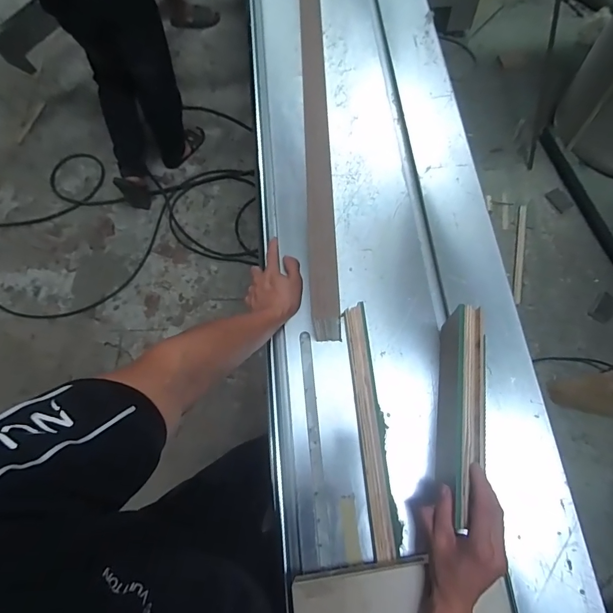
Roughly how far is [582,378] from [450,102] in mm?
1211

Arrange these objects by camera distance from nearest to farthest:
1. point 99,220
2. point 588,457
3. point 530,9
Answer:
point 588,457 < point 99,220 < point 530,9

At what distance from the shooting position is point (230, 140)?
191.1 cm

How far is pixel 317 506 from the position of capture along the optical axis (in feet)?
1.782

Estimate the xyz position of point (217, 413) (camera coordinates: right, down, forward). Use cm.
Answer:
(-30.4, 37.8, 138.2)

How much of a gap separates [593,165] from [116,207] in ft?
6.903

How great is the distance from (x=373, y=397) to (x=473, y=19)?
2.227 metres

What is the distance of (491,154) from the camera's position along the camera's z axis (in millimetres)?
1790

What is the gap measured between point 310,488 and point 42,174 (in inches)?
81.96

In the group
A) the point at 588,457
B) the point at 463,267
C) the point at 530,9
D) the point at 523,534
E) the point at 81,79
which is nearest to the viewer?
the point at 523,534

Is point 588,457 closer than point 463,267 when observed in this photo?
No

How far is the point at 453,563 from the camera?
409 mm

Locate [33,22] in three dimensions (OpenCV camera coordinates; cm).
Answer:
(-115.7, -121.7, 176.2)

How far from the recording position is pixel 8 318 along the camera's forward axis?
1709mm

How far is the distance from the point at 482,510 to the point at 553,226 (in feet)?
5.287

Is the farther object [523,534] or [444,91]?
[444,91]

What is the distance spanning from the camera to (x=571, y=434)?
1.379m

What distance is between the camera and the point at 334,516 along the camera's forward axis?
536mm

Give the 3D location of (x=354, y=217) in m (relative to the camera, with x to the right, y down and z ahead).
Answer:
(0.090, -0.158, 0.695)

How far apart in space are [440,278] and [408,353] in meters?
0.150

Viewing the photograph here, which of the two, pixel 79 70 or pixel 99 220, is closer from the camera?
pixel 99 220

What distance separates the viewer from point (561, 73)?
163.7 centimetres

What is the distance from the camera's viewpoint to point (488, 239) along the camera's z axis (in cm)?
66.4
